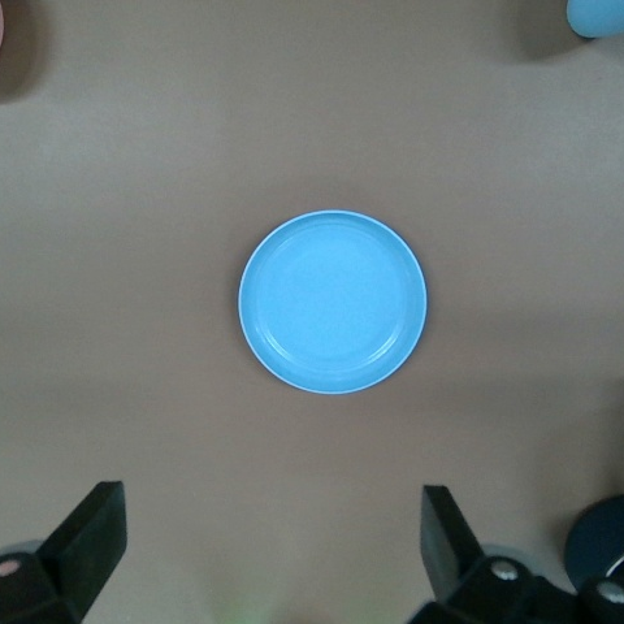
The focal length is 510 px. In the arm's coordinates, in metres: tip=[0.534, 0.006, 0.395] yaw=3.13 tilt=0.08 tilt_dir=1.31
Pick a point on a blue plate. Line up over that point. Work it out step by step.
Blue plate: at (332, 291)
Spot straight below the gripper: (305, 299)
Offset right in the image: about 0.030 m
Offset up in the image: about 0.008 m
Image right, in the arm's axes = (cos(yaw), sin(yaw)) = (cos(3.13), sin(3.13)) = (-1.000, 0.012)
Image up, in the arm's axes = (-sin(yaw), cos(yaw)) = (-0.012, -1.000)
Move = offset right * image right + offset up * image up = 0.030 * (-1.000, 0.012) + 0.008 * (-0.012, -1.000) = (-0.030, -0.008) m
Goal = tip + move = (0.534, 0.006) + (-0.030, -0.008) = (0.504, -0.002) m
Distance to move = sqrt((-0.030)^2 + (-0.008)^2) = 0.031 m
Already lined up (within 0.02 m)? 0.031 >= 0.02, so no
